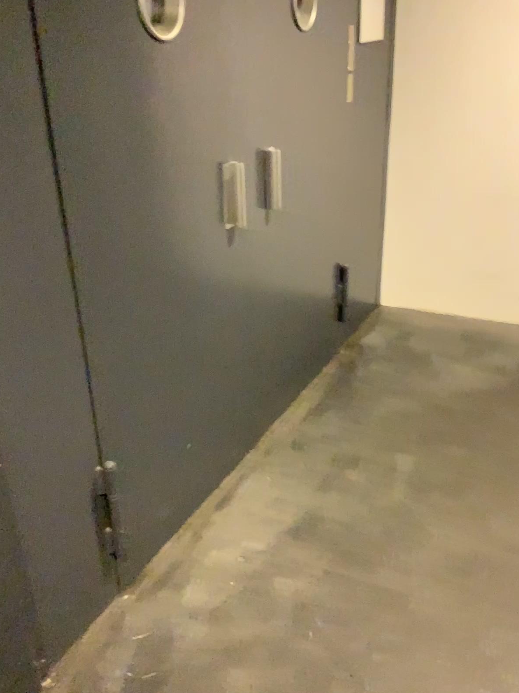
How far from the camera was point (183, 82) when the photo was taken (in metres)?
1.91

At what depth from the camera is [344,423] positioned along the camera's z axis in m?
2.84

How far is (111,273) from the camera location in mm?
1771

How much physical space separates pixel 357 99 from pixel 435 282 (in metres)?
1.10

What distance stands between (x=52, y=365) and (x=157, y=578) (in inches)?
31.3

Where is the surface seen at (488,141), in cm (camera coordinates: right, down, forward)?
(111, -99, 339)

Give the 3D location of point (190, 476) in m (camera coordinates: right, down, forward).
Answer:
(-0.23, 0.44, 2.35)

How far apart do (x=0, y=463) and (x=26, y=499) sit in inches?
5.6

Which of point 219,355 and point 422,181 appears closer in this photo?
point 219,355

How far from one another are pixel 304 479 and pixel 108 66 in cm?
153

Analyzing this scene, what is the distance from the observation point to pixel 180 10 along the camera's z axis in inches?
72.1

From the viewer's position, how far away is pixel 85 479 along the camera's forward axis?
1832 mm

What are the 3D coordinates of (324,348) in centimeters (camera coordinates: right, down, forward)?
(31, 1, 336)

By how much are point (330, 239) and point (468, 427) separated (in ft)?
3.39

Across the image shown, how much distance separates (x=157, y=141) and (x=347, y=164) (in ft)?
5.14

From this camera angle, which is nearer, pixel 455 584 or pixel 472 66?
pixel 455 584

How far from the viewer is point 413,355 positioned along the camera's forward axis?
3391mm

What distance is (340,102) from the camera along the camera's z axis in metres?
3.01

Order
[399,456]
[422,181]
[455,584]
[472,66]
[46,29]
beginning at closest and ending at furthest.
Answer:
[46,29], [455,584], [399,456], [472,66], [422,181]

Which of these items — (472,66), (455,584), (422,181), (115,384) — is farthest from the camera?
(422,181)

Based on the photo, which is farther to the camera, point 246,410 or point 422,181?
point 422,181

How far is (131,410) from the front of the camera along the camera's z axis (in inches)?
77.4

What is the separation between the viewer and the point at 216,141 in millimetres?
2120
